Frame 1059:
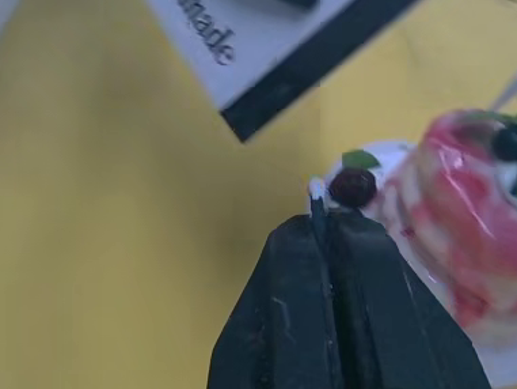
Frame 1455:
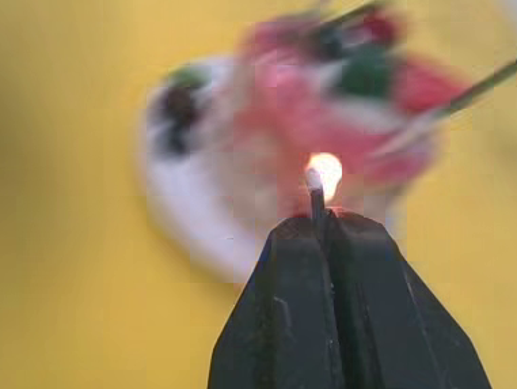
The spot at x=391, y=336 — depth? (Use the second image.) About 2.6 inches
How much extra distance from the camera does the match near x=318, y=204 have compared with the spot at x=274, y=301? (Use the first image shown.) About 1.5 inches
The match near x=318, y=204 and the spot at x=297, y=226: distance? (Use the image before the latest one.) About 0.8 inches
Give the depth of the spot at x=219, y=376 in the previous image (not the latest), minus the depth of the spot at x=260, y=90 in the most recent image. -4.9 inches
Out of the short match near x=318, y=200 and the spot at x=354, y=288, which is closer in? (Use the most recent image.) The spot at x=354, y=288
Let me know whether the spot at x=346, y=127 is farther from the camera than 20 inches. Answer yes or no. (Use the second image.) No
